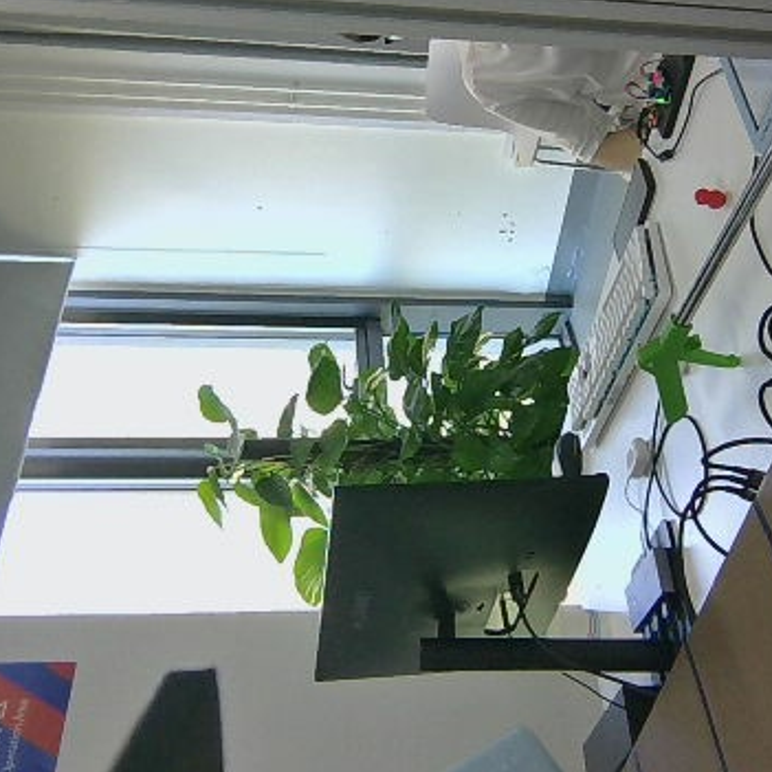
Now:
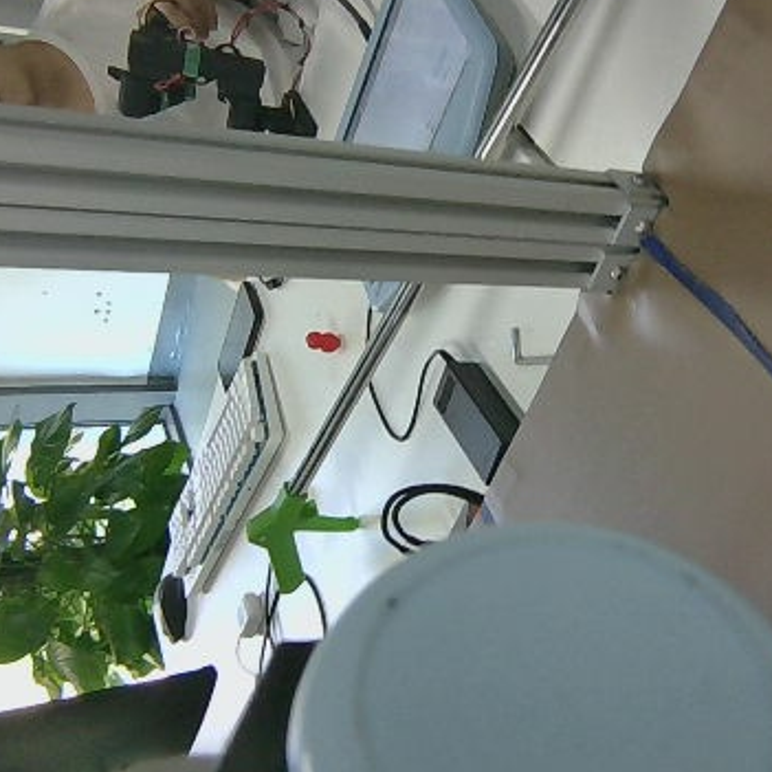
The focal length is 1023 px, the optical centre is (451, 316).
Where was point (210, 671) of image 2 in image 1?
[602, 478]
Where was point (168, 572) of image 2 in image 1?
[566, 431]
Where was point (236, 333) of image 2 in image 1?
[629, 212]
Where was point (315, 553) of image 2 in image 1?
[698, 395]
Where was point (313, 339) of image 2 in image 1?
[701, 196]
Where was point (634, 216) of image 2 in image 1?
out of view
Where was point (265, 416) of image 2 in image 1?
[654, 276]
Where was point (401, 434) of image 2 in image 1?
out of view
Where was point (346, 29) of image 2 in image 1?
out of view
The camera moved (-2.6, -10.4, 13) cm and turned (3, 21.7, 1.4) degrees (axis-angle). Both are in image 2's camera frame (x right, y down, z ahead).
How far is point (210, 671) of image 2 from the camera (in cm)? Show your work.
Same point in image 1: (602, 478)
Lens distortion: small
With the camera's turn undone = (602, 478) rotated by (-3, -21.7, -1.4) degrees = (213, 538)
Disparity in y = 538 - 671 = -133 px
Pixels from centre = 538 - 316 = 222 px
Depth = (focal length * move down - pixels from centre * move ahead) / disparity = (1023 * (-10.4) - 222 * 13) / (-133) = (-10639.2 - 2886) / (-133) = -13525.2 / (-133) = 101.7 cm
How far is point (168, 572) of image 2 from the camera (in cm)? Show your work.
Same point in image 1: (566, 431)
Lens distortion: small
With the camera's turn undone = (566, 431) rotated by (-3, -21.7, -1.4) degrees = (174, 492)
Disparity in y = 492 - 572 = -80 px
Pixels from centre = 492 - 316 = 176 px
Depth = (focal length * move down - pixels from centre * move ahead) / disparity = (1023 * (-10.4) - 176 * 13) / (-80) = (-10639.2 - 2288) / (-80) = -12927.2 / (-80) = 161.6 cm
